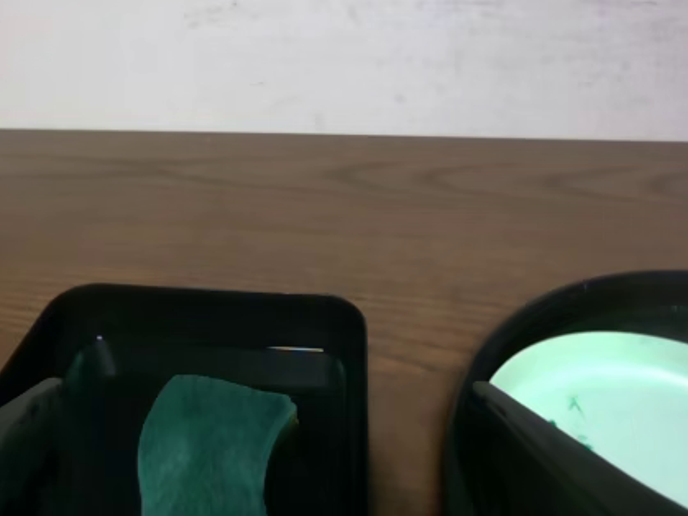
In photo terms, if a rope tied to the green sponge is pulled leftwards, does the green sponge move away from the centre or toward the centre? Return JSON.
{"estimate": "away from the centre"}
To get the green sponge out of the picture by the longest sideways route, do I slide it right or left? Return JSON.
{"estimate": "right"}
